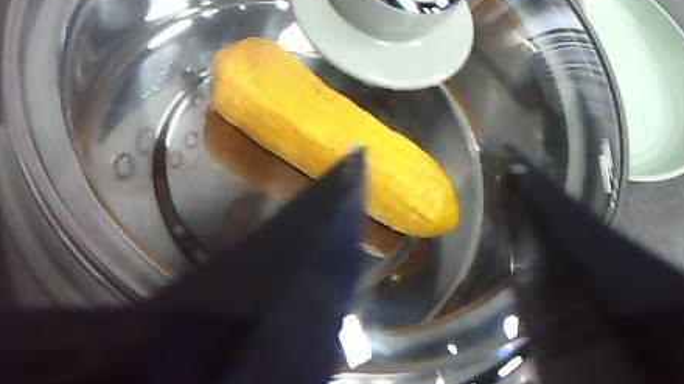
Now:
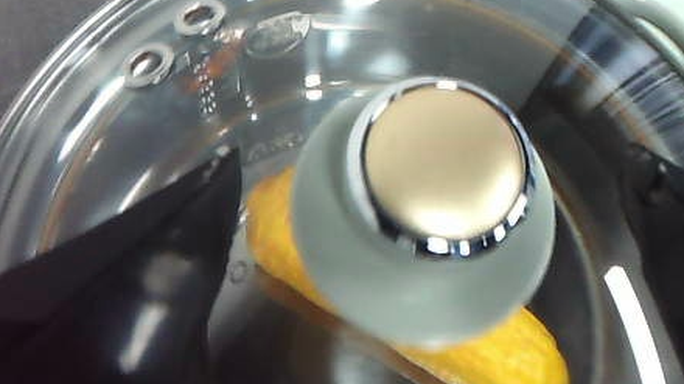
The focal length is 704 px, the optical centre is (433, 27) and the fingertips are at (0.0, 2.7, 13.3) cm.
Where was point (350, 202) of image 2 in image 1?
out of view
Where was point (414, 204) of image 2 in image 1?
out of view
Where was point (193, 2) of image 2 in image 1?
out of view
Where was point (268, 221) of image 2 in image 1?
[234, 68]
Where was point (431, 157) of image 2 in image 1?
out of view
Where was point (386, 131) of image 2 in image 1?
out of view
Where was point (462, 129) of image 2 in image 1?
out of view
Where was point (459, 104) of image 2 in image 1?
out of view
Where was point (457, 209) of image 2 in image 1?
out of view
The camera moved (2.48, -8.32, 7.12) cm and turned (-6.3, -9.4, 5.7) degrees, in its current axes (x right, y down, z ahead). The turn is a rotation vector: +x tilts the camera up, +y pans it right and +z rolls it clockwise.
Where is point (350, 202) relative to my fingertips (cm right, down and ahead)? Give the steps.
Match in image 1: out of view, so can't triangulate
Depth ≈ 17.2 cm
Right of the camera = (x − centre x) × depth ÷ focal length = (350 − 433) × 17.2 ÷ 704 = -2.0 cm
Down from the camera = (y − centre y) × depth ÷ focal length = (202 − 27) × 17.2 ÷ 704 = 4.3 cm
From the fingertips = (right, down, depth) − fingertips = (-2.0, 4.3, 17.2) − (0.0, 2.7, 13.3) = (-2.0, 1.6, 3.9) cm
Between the fingers? no
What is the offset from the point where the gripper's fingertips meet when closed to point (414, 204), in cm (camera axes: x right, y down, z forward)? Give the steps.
Match in image 1: out of view, so can't triangulate
Depth ≈ 16.4 cm
Right of the camera = (x − centre x) × depth ÷ focal length = (414 − 433) × 16.4 ÷ 704 = -0.4 cm
Down from the camera = (y − centre y) × depth ÷ focal length = (204 − 27) × 16.4 ÷ 704 = 4.1 cm
From the fingertips = (right, down, depth) − fingertips = (-0.4, 4.1, 16.4) − (0.0, 2.7, 13.3) = (-0.4, 1.4, 3.1) cm
Between the fingers? no
